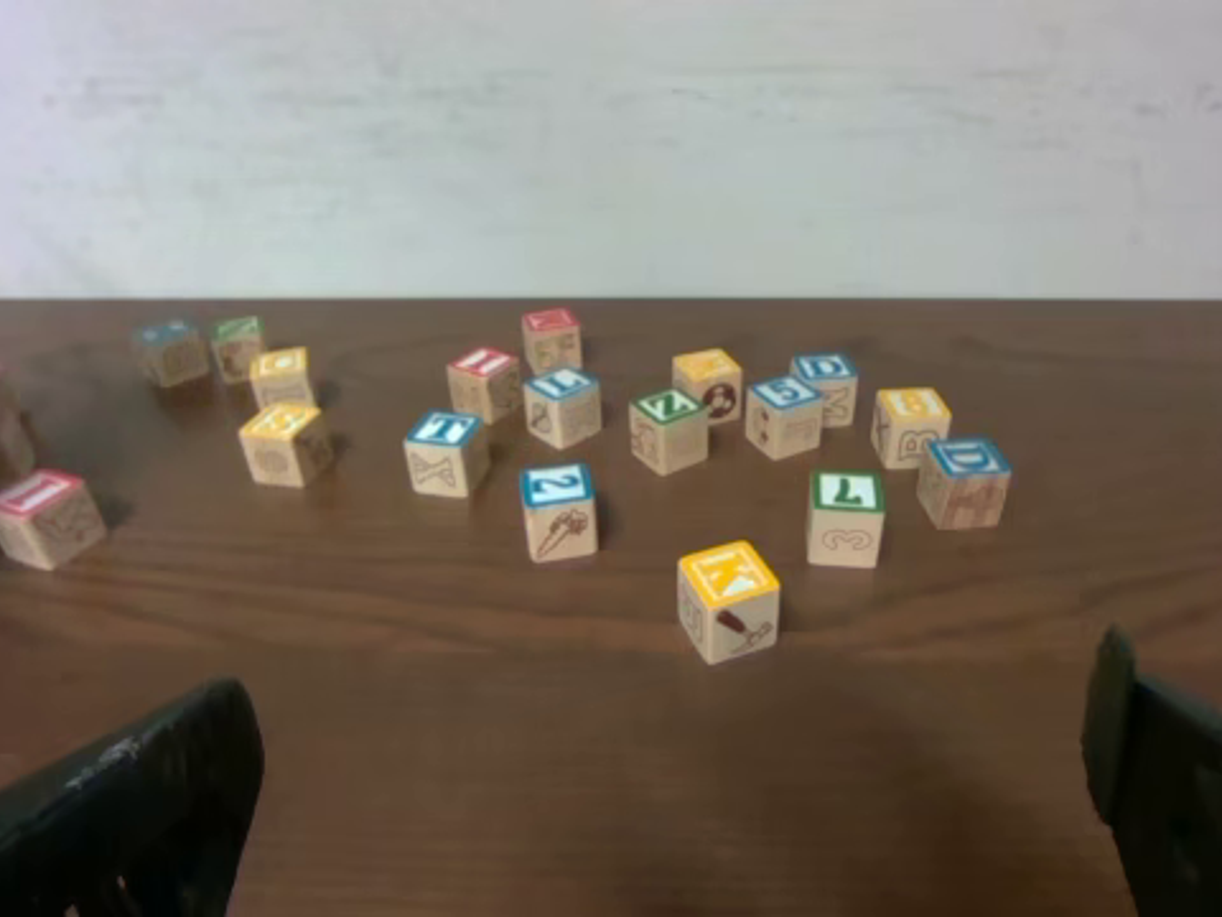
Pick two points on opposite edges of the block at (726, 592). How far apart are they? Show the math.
True size ≈ 4.1 cm
Edges: (713, 547), (745, 652)
Size in the image = sqrt((745 - 713)^2 + (652 - 547)^2) = 110 px
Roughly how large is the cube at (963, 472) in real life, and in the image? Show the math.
True size ≈ 4.1 cm
Edges: (963, 439), (963, 528)
Size in the image = 528 - 439 = 89 px
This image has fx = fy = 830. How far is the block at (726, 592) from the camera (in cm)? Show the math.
Distance = focal length * true size / size in the image = 830 * 4.1 / 110 = 30.9 cm
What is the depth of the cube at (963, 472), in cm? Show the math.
Distance = focal length * true size / size in the image = 830 * 4.1 / 89 = 38.2 cm
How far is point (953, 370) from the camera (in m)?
0.52
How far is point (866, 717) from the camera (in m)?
0.29
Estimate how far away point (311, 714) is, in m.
0.30
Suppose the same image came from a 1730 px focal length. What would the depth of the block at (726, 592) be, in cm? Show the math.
Distance = focal length * true size / size in the image = 1730 * 4.1 / 110 = 64.5 cm
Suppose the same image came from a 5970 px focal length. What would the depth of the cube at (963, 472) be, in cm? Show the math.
Distance = focal length * true size / size in the image = 5970 * 4.1 / 89 = 275.0 cm
